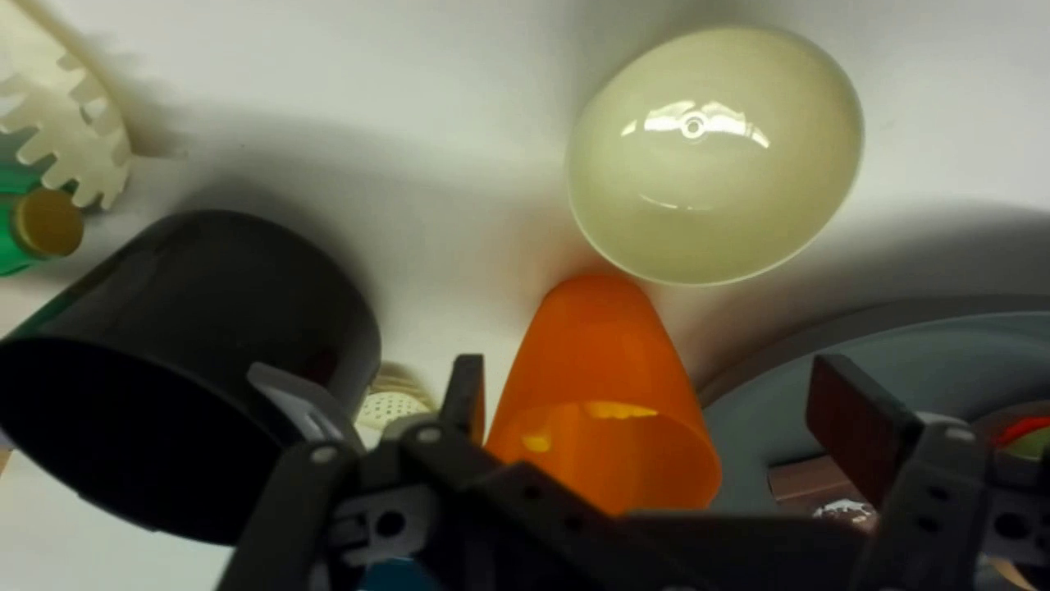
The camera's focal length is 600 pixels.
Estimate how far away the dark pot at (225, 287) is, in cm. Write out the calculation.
Actual size ≈ 12.2 cm
Edge pixels: (72, 488), (306, 240)
Apparent size = √((306 - 72)² + (488 - 240)²) = 341 px
Distance = focal length · actual size / apparent size = 600 · 12.2 / 341 = 21.5 cm
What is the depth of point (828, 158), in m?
0.173
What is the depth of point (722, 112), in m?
0.179
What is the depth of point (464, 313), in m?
0.266
